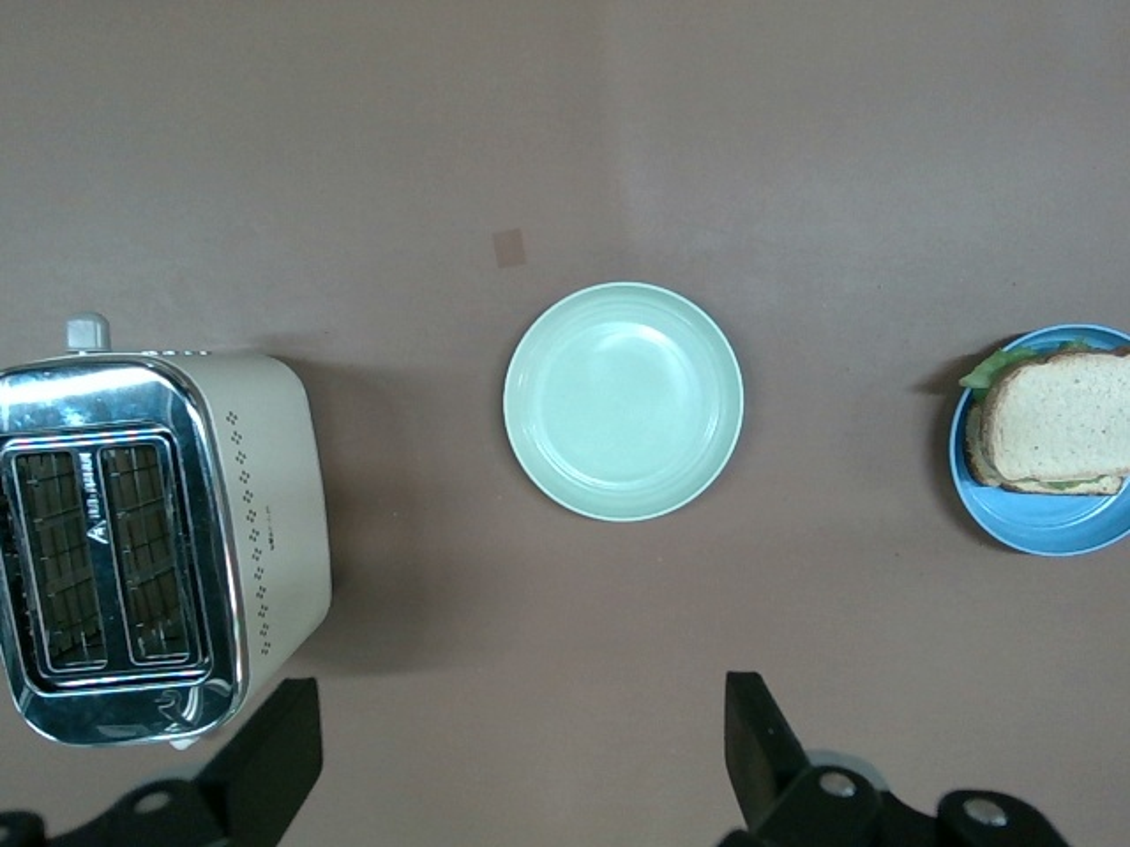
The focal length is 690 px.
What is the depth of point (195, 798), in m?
0.105
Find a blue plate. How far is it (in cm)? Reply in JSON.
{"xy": [1046, 524], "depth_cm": 60.0}
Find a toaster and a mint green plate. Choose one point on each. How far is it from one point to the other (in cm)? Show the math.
Toaster: pixel (166, 542), depth ≈ 44.3 cm
Mint green plate: pixel (622, 397), depth ≈ 58.6 cm
Offset across the image ≈ 32.4 cm
Depth offset = 58.6 − 44.3 = 14.3 cm
Total distance = √(offset across the image² + depth offset²) = √(32.4² + 14.3²) = 35.4 cm
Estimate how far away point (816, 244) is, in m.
0.580
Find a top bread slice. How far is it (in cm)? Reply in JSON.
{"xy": [1056, 413], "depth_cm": 56.2}
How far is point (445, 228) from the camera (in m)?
0.576
